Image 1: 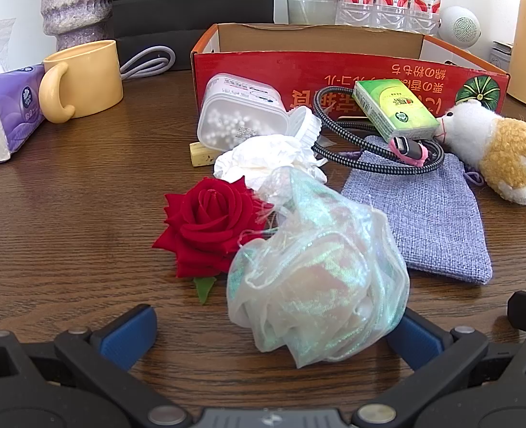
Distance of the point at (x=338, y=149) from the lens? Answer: 0.29 m
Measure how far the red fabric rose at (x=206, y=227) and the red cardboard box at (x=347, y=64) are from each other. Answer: 0.22 m
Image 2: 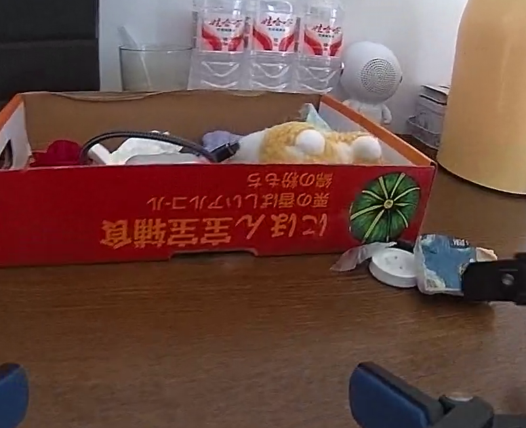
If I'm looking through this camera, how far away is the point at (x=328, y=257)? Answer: 0.36 m
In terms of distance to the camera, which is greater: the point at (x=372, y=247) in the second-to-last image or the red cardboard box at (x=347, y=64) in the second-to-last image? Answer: The red cardboard box at (x=347, y=64) in the second-to-last image
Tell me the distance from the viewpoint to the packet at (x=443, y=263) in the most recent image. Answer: 0.33 m
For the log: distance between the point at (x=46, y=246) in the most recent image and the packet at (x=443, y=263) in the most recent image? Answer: 0.26 m
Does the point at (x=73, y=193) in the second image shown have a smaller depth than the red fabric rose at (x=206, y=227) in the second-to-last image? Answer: No
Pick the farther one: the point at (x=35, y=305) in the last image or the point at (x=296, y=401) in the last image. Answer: The point at (x=35, y=305) in the last image
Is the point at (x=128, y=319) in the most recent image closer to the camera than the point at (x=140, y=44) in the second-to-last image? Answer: Yes
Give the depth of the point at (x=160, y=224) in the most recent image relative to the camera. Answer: 0.32 m
